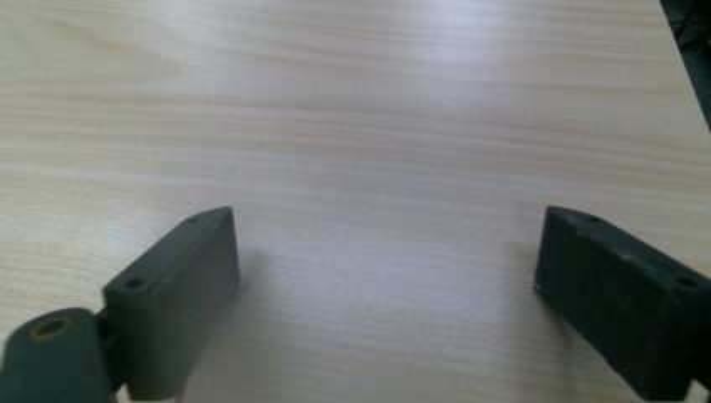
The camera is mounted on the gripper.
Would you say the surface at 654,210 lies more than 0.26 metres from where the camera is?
no

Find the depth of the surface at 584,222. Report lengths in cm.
7.7 centimetres

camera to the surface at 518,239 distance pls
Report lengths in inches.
4.4 inches

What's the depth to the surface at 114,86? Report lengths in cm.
13.9 centimetres

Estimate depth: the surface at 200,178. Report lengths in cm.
12.1 centimetres

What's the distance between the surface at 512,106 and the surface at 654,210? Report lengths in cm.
5.7 centimetres

